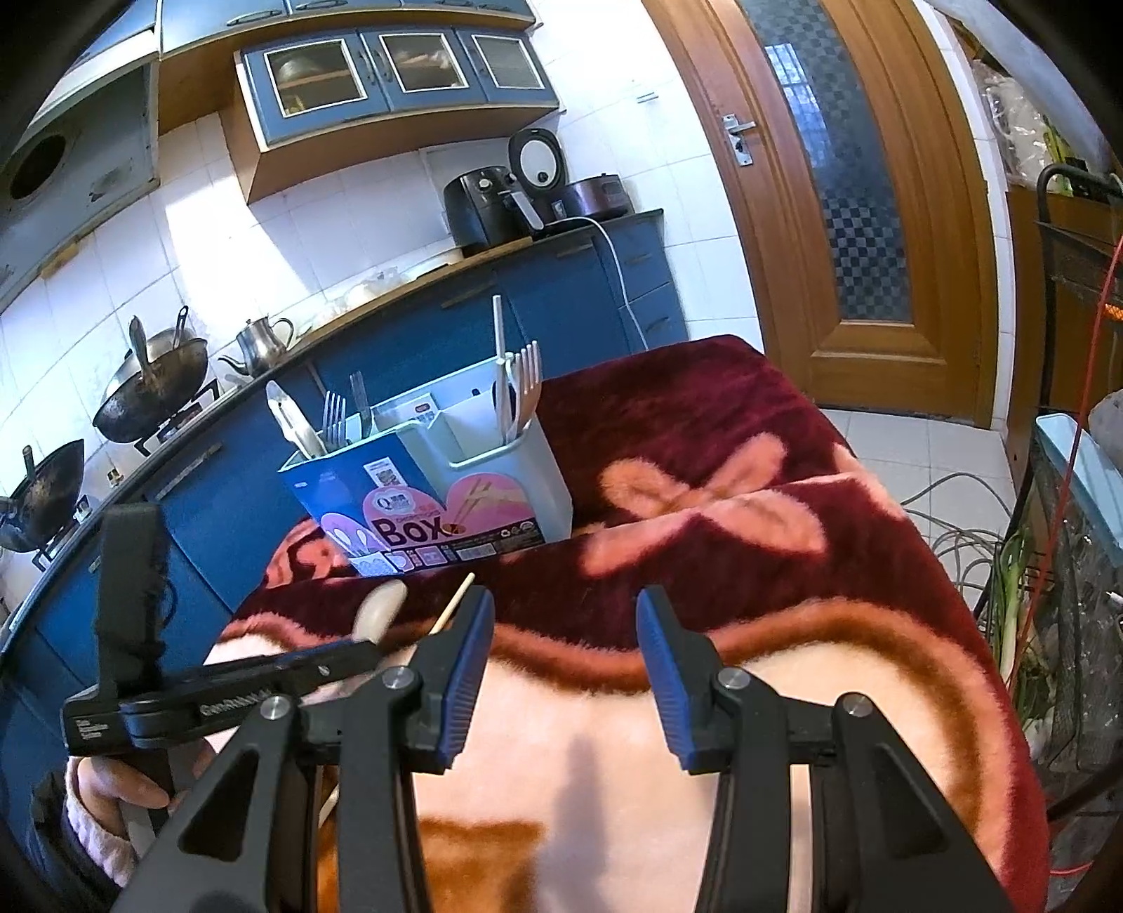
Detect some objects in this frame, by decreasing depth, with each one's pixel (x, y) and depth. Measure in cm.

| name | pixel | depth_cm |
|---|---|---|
| blue wall cabinet | [658, 312] | 135.9 |
| blue wall cabinet | [560, 293] | 103.2 |
| black air fryer | [486, 208] | 103.2 |
| silver kettle | [262, 350] | 86.2 |
| blue wall cabinet | [222, 498] | 55.2 |
| red patterned blanket | [696, 470] | 30.3 |

